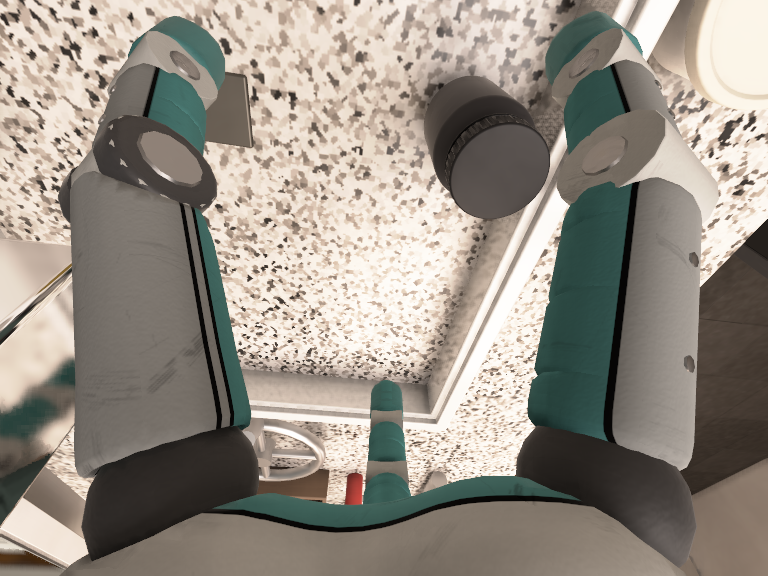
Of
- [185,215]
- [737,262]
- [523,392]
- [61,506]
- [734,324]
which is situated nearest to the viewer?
[185,215]

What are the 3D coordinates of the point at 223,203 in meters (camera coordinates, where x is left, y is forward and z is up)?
(0.124, 0.263, 0.065)

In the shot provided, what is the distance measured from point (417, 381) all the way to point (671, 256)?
38.9 cm

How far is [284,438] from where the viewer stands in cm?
51.0

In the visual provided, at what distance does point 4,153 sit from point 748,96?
1.478ft

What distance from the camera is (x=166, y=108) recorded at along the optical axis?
64mm

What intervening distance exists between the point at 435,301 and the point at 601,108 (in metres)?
0.271

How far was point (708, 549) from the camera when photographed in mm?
2919

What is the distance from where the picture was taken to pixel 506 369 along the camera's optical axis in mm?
401

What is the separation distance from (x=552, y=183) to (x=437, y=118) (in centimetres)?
8.2

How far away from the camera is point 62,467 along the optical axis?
0.576 m

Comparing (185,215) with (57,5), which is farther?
(57,5)

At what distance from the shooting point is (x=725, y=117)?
224mm

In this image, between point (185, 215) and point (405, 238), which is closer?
point (185, 215)

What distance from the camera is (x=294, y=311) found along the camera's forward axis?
33.8 cm

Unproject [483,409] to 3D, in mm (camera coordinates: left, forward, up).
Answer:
(-134, 458, -163)

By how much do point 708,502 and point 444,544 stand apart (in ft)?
14.628

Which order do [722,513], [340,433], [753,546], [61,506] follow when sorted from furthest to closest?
[722,513], [753,546], [61,506], [340,433]

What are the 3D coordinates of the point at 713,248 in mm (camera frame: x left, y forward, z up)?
(-281, 291, 34)

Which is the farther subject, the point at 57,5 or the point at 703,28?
the point at 57,5

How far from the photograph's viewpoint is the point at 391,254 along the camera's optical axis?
0.294 meters

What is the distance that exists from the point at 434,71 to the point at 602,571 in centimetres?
23.7

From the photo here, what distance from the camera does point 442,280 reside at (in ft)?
1.027
